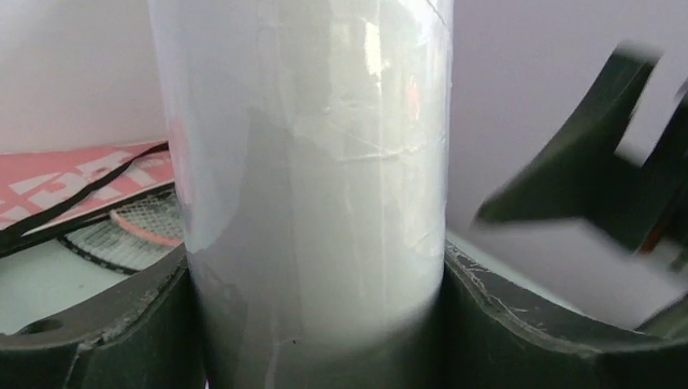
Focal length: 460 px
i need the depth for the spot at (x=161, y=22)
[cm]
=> Around 7.9cm.
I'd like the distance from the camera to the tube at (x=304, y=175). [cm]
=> It's roughly 7.7cm from the lens.
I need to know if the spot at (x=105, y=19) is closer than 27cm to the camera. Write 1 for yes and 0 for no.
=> 0
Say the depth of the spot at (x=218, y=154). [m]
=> About 0.079m from the camera.
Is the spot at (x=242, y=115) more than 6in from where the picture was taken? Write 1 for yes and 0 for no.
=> 0
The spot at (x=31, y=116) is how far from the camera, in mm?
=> 616mm.
